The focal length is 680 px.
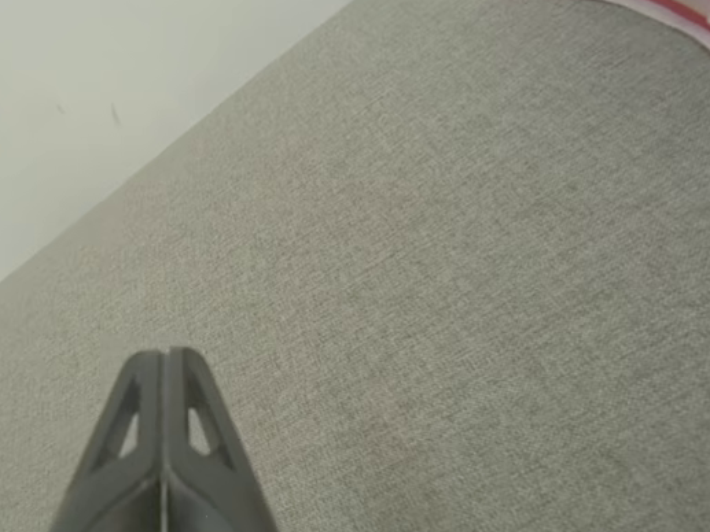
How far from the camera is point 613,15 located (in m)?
0.266

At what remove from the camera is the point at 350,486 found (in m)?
0.185

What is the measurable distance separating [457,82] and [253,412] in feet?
0.506

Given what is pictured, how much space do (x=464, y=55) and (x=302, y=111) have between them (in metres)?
0.084

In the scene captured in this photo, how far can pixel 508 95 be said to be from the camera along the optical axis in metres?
0.265

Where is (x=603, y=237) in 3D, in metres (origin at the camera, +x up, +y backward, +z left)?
(0.007, -0.203, -0.065)

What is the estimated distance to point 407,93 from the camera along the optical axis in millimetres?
303

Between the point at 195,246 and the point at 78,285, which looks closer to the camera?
the point at 195,246

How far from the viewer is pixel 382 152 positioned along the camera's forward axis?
27.9 centimetres

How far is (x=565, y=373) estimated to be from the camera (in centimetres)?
18.1

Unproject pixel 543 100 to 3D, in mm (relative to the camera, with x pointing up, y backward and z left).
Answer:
(54, -253, -60)

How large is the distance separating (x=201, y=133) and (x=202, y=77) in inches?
7.71

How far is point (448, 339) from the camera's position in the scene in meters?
0.203

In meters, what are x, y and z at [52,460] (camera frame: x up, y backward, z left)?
(-0.079, -0.250, 0.122)

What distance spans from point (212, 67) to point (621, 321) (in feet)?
1.605

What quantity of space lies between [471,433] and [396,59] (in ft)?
0.664

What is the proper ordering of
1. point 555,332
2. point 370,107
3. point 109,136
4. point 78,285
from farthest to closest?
1. point 109,136
2. point 78,285
3. point 370,107
4. point 555,332

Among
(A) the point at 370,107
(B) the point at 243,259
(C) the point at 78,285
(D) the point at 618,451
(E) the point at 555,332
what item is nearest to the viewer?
(D) the point at 618,451

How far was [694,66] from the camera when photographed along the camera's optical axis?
0.229 metres

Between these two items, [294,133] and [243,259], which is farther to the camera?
[294,133]

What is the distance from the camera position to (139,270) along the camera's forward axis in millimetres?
322

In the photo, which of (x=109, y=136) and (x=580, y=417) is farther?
(x=109, y=136)

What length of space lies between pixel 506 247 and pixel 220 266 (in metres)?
0.119
